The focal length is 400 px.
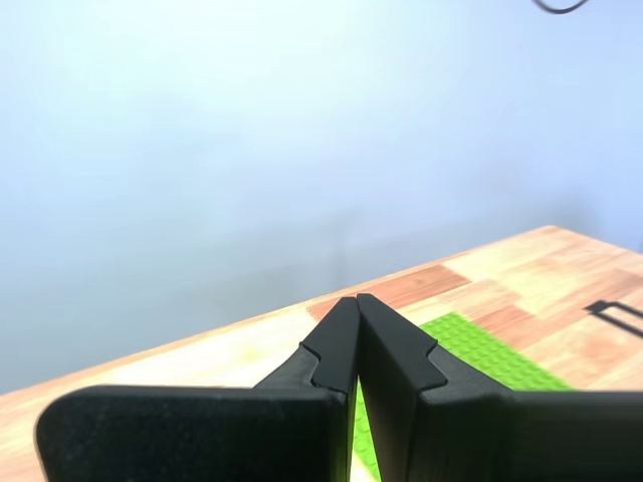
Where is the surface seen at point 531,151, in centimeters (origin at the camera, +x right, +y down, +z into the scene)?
(86.6, -36.2, 159.3)

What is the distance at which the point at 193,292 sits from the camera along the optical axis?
108.1 cm

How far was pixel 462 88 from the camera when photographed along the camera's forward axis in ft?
4.320

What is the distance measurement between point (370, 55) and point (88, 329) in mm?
1043

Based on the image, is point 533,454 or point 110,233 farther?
point 110,233

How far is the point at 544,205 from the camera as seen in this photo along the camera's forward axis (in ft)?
5.738

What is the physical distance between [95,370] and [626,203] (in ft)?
8.471

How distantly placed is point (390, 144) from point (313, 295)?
0.545 metres

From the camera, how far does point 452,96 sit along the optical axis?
1309 millimetres

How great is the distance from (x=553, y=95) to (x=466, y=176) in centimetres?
50.7

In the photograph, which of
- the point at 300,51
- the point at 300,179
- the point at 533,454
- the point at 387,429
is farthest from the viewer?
the point at 300,179

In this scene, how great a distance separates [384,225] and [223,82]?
2.262 feet

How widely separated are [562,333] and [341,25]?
0.910 m

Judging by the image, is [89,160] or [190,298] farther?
[190,298]

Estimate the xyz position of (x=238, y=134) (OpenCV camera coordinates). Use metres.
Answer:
(-0.204, -0.270, 1.005)

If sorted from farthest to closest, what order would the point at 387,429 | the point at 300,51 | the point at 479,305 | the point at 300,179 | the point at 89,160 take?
the point at 300,179, the point at 300,51, the point at 89,160, the point at 479,305, the point at 387,429

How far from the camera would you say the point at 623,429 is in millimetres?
35

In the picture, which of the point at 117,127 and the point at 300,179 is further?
the point at 300,179

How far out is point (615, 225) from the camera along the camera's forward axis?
2.139 meters

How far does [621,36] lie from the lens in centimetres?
165.2

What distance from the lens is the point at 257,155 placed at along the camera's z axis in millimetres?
1048

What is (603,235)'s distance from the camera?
2108 millimetres

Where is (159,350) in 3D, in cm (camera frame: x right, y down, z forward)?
(-20.8, 14.4, 51.2)
